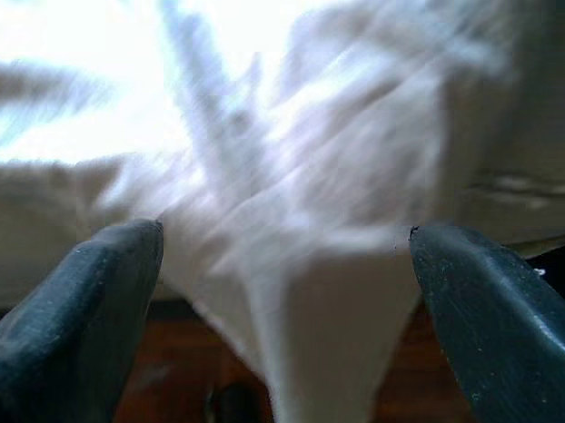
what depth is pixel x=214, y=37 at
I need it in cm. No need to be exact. 15 cm
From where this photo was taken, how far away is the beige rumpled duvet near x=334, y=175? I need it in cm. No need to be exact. 13 cm
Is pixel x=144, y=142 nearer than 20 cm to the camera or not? Yes
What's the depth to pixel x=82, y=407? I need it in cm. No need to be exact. 6 cm
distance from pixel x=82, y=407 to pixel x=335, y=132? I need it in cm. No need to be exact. 11 cm
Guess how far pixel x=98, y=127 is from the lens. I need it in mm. 158 mm
